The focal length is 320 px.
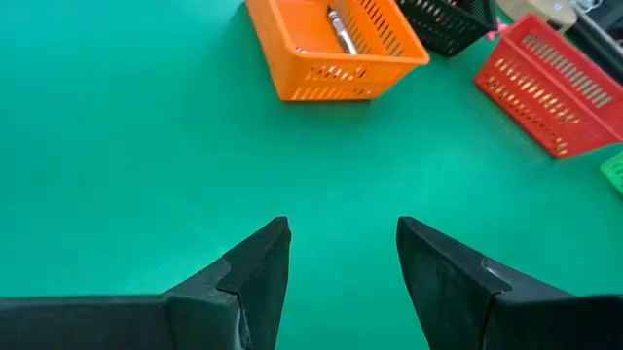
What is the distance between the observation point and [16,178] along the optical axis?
15.4 centimetres

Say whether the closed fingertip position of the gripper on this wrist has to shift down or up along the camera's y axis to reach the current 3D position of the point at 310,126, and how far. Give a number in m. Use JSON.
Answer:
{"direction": "up", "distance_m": 0.057}

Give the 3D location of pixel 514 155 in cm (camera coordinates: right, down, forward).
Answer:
(20.1, -2.2, 31.5)

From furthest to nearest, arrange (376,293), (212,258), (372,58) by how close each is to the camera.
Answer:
(372,58), (376,293), (212,258)

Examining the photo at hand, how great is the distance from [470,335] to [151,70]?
230 mm

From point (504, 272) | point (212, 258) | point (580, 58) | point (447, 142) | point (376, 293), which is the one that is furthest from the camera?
point (580, 58)

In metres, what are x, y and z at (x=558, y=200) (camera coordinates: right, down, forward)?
(0.238, 0.023, 0.304)

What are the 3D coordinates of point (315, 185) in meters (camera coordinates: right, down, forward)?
(0.001, 0.005, 0.216)

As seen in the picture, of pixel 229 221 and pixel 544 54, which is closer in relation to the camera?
pixel 229 221

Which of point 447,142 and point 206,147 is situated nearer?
point 206,147

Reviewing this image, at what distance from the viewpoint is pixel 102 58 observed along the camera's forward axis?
20.2 centimetres

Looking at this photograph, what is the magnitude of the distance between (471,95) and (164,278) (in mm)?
336

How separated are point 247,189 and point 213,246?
0.135 feet

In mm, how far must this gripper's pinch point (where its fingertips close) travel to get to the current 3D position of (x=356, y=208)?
111

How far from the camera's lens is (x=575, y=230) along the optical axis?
29.1cm

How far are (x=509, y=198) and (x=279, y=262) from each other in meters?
0.268

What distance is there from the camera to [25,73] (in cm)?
17.9

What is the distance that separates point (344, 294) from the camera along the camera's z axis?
18.6cm

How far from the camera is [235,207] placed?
187mm

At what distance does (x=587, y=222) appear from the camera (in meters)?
0.303

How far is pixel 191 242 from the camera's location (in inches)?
6.65

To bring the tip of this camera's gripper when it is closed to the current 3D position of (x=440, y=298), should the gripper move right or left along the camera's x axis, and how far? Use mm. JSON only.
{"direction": "right", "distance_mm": 21}

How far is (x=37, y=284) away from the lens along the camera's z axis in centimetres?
13.7

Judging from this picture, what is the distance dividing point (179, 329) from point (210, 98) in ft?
0.664

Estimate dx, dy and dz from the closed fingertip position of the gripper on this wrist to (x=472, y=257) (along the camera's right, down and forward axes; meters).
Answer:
(0.027, 0.000, -0.035)

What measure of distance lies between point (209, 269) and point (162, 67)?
0.194 m
